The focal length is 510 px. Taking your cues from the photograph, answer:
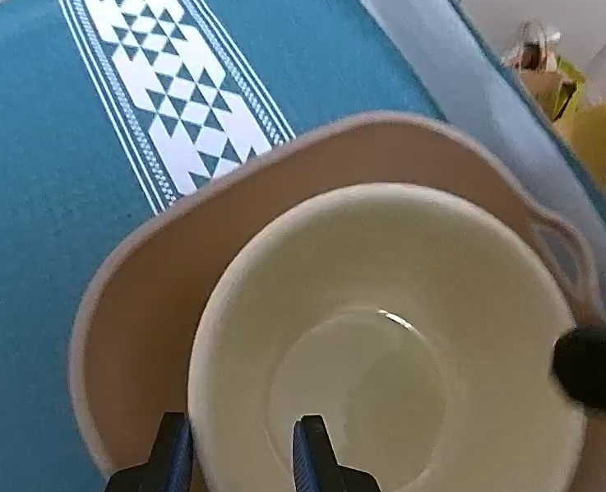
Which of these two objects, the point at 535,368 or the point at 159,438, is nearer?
the point at 159,438

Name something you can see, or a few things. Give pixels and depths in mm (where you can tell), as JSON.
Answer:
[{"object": "tan handled dish", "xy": [145, 325]}, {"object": "cream bowl", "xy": [376, 374], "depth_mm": 151}]

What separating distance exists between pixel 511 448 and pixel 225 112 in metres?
0.166

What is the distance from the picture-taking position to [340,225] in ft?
0.431

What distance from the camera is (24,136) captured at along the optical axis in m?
0.186

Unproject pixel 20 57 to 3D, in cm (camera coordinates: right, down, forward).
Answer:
(-12.8, -9.4, 20.1)

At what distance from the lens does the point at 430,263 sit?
0.142 meters

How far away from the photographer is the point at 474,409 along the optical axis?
0.477 feet

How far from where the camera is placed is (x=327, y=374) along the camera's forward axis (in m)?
0.148

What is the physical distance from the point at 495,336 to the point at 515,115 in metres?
0.094

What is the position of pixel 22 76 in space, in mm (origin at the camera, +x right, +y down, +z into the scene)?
(-124, -82, 197)

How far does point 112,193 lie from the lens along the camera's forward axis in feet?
0.603

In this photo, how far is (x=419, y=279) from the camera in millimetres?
146

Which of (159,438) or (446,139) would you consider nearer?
(159,438)

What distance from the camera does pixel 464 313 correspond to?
146mm

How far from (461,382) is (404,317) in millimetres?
28

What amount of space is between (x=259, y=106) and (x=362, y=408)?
0.131 meters

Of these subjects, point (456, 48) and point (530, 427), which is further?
point (456, 48)
